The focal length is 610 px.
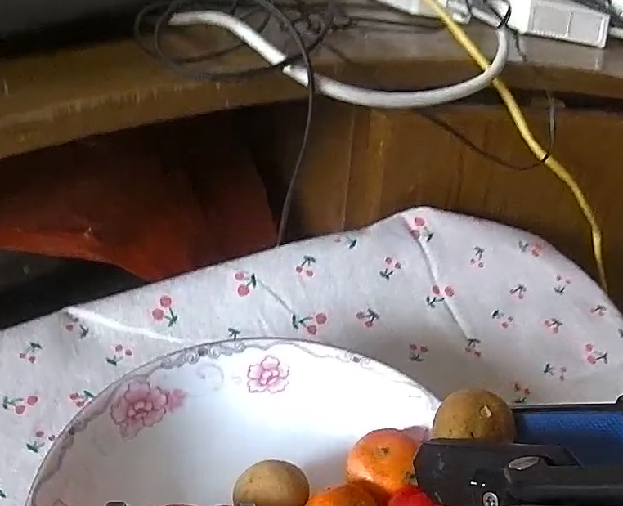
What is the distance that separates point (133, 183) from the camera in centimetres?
39.3

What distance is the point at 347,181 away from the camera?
40.9cm

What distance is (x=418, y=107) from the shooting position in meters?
0.324

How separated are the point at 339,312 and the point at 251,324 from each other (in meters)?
0.050

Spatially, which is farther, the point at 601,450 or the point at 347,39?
the point at 347,39

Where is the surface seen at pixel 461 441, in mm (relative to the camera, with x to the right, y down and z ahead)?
(42, 48, 156)

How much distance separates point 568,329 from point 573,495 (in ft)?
0.876

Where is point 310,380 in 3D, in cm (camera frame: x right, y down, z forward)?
(0.0, 5.7, 27.4)

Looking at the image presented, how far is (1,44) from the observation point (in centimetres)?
33.2

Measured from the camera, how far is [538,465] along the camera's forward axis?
12.0 cm

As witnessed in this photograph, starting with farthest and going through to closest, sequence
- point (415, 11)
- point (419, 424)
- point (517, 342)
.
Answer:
1. point (415, 11)
2. point (517, 342)
3. point (419, 424)

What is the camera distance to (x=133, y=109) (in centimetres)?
27.7

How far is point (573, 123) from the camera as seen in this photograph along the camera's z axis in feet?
1.305

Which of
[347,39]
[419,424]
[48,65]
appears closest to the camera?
[419,424]

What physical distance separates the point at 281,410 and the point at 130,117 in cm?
15.4

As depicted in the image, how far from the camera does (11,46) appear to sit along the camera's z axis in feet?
1.096

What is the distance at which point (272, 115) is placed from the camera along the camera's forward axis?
530 millimetres

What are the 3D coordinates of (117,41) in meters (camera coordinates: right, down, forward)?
(-0.110, -0.133, 0.344)

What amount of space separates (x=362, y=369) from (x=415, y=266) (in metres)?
0.105

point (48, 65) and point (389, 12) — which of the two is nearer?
point (48, 65)

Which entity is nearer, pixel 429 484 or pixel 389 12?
pixel 429 484

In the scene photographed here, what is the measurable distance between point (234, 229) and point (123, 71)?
19.0 cm

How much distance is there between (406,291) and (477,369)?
6.1 cm
